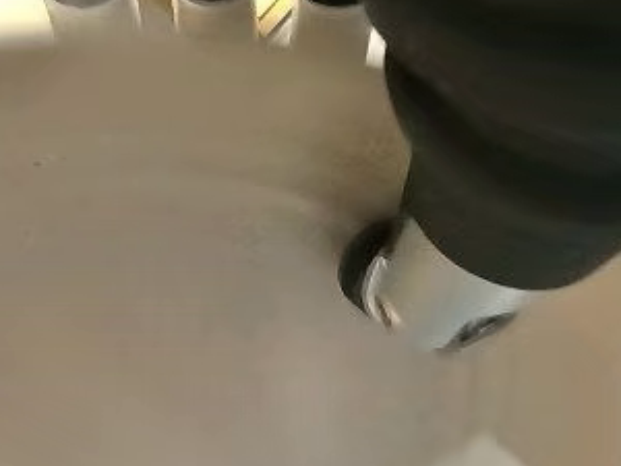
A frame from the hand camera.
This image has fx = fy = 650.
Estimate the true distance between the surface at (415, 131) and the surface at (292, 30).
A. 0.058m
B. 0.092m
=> A
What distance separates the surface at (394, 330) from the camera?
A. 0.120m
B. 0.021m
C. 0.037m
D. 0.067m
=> A
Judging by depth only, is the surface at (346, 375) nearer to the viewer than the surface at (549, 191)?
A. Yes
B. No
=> B
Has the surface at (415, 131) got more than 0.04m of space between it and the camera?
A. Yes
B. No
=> A
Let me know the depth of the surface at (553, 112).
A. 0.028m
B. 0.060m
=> B
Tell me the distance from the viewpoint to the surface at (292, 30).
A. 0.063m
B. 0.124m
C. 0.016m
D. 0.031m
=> B
